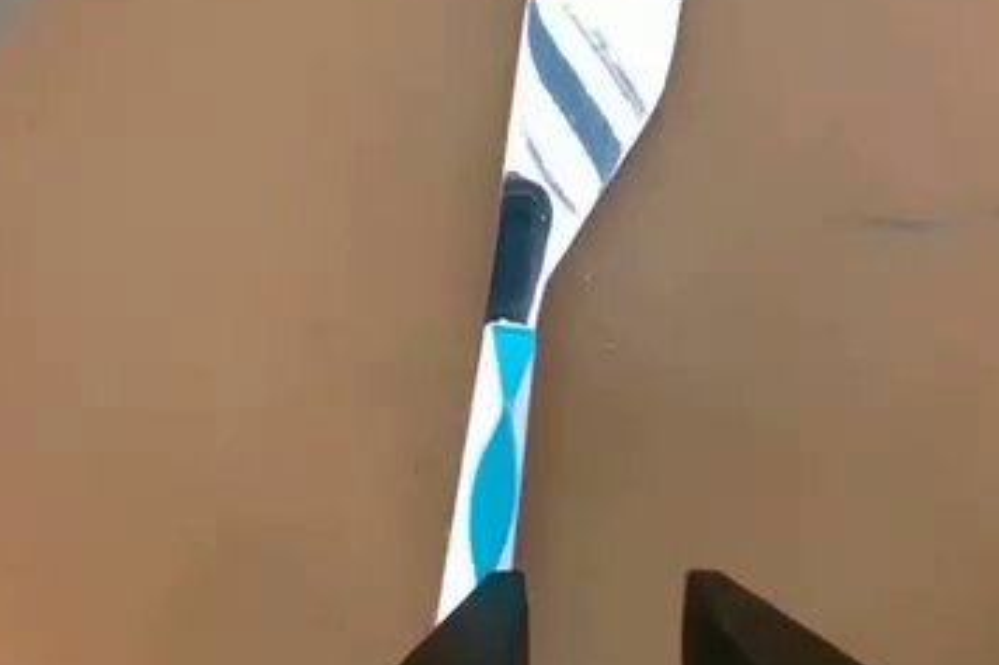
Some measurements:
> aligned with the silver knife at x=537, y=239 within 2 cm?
no
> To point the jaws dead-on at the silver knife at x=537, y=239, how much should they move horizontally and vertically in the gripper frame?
left: 0.009 m and up: 0.042 m
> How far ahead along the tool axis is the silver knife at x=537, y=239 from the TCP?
0.021 m
